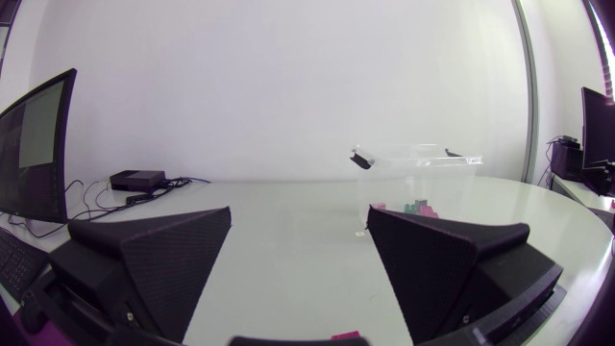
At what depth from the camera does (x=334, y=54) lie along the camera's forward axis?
0.731 meters

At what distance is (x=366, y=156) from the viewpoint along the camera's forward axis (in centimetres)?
41.3

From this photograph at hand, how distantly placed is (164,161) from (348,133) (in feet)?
2.475

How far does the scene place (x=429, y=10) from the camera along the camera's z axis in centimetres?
68.6

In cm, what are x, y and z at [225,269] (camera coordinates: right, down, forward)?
(-12.6, 19.5, 32.6)

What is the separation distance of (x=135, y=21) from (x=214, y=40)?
0.494 meters

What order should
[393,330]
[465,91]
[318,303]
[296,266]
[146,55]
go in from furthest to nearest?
[465,91], [146,55], [296,266], [318,303], [393,330]

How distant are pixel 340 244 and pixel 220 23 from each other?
0.844m

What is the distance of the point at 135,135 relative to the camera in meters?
0.767

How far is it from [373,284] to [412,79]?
0.774 metres

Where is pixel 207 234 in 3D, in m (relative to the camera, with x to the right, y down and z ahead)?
(-0.040, 0.034, 0.085)

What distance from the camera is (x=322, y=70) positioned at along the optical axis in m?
0.744

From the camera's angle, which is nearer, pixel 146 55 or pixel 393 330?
pixel 393 330

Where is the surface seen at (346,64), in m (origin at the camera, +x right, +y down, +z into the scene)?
(0.177, -0.339, 0.740)

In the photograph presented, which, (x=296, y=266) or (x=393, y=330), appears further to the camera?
(x=296, y=266)

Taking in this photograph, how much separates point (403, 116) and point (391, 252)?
32.08 inches

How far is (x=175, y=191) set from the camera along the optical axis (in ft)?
2.272

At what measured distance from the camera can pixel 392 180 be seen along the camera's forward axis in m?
0.368

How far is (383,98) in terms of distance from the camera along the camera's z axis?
2.515 feet

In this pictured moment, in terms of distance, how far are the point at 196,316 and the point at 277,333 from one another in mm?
113

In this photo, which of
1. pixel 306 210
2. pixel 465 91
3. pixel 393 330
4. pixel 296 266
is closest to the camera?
pixel 393 330

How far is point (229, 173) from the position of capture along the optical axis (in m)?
0.809

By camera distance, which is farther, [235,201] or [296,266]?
[235,201]
